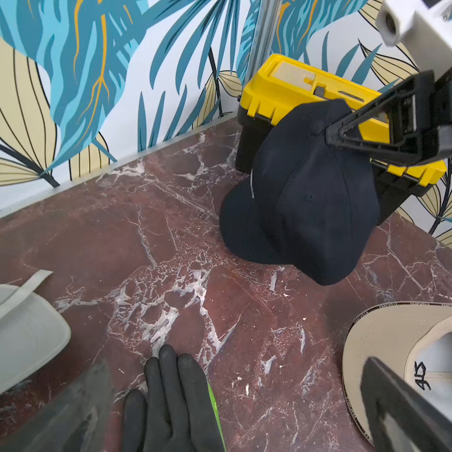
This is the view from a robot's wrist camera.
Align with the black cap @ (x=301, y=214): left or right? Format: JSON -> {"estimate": "right"}
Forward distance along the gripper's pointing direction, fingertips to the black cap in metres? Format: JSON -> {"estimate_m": 0.175}
